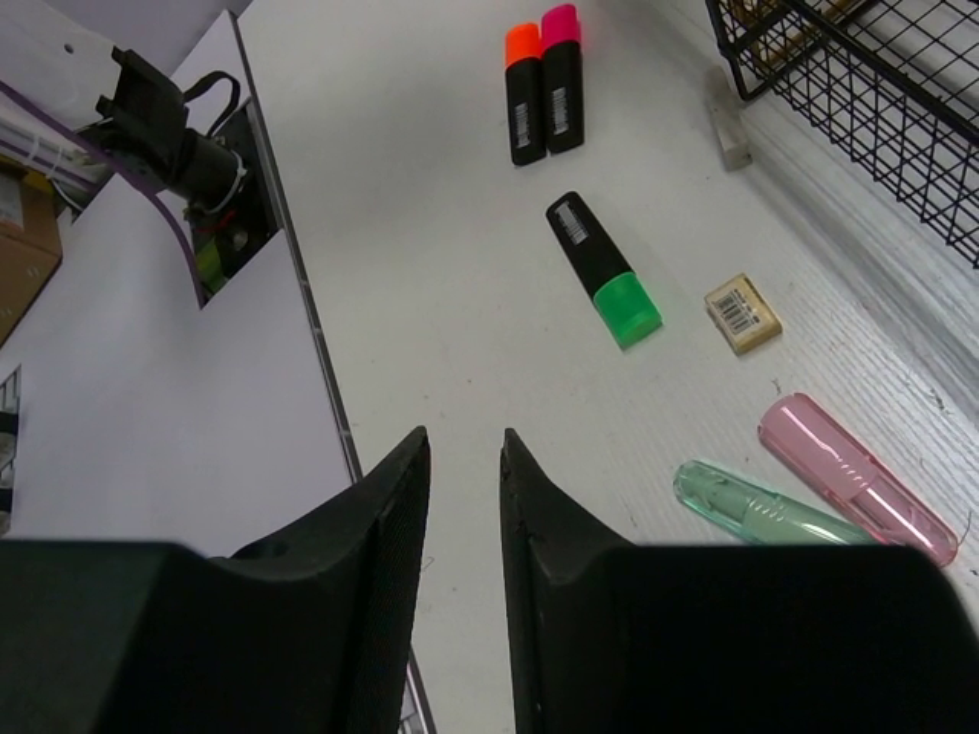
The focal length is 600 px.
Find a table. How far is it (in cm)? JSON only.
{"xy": [415, 292], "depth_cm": 42.6}
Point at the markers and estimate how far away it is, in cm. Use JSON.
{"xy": [543, 100], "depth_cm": 39.4}
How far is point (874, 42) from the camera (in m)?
0.29
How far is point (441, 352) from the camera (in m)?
0.40
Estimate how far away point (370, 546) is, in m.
0.08
